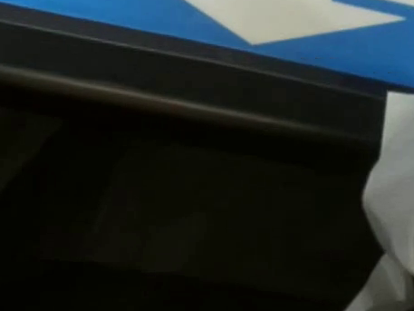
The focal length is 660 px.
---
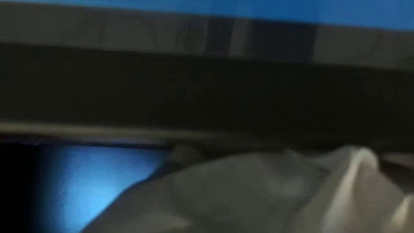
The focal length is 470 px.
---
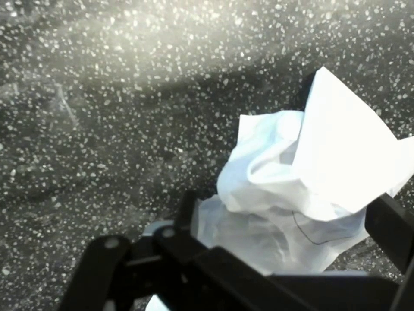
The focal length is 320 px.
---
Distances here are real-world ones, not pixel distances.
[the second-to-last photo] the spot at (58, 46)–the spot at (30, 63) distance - 6 mm
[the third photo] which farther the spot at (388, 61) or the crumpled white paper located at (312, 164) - The spot at (388, 61)
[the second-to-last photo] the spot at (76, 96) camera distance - 86 mm
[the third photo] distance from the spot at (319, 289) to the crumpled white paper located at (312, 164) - 64 mm
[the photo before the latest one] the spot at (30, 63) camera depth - 86 mm
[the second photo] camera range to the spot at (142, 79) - 87 mm
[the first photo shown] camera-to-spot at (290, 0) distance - 227 mm
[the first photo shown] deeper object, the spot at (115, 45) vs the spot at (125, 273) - The spot at (125, 273)
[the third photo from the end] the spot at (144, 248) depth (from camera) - 581 mm
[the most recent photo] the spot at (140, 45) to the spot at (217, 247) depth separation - 69 mm
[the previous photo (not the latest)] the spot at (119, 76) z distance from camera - 87 mm
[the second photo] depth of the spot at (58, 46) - 86 mm
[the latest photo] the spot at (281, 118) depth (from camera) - 155 mm
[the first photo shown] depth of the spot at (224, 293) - 565 mm
